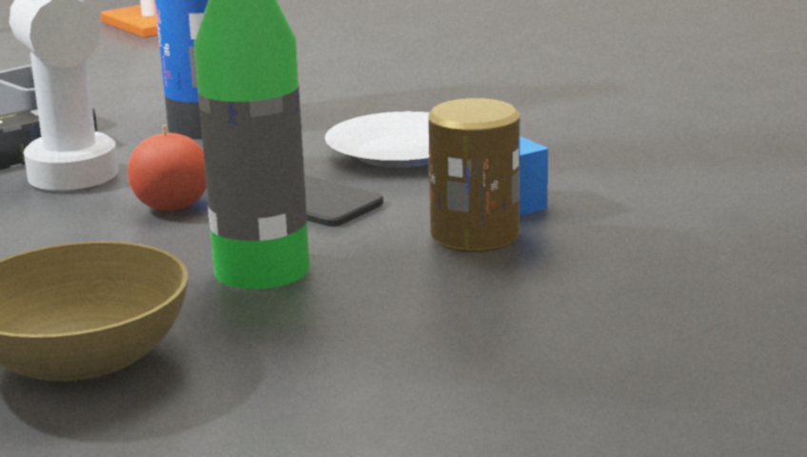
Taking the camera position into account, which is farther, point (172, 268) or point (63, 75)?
point (63, 75)

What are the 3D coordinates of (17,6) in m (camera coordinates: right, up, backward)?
(-0.352, 0.203, -1.237)

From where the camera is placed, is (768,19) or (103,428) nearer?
(103,428)

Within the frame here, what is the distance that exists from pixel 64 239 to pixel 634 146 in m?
0.55

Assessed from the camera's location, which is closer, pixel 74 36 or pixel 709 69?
pixel 74 36

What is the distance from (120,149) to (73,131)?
0.12m

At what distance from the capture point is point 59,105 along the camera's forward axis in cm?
124.2

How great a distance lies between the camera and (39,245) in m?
1.14

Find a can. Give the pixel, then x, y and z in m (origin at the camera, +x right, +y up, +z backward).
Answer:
[474, 174], at (0.056, 0.042, -1.070)

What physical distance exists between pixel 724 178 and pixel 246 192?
1.542ft

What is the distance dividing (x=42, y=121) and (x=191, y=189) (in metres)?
0.18

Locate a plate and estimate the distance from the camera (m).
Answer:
(383, 139), 1.365 m

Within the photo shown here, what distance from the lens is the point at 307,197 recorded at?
120.5 centimetres

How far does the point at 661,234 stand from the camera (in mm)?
1123

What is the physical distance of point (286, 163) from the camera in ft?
3.35

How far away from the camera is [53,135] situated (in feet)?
4.12

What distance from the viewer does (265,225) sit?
1027mm

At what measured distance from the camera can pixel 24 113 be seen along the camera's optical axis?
4.443 feet

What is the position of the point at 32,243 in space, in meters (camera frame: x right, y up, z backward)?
(-0.313, -0.012, -1.146)
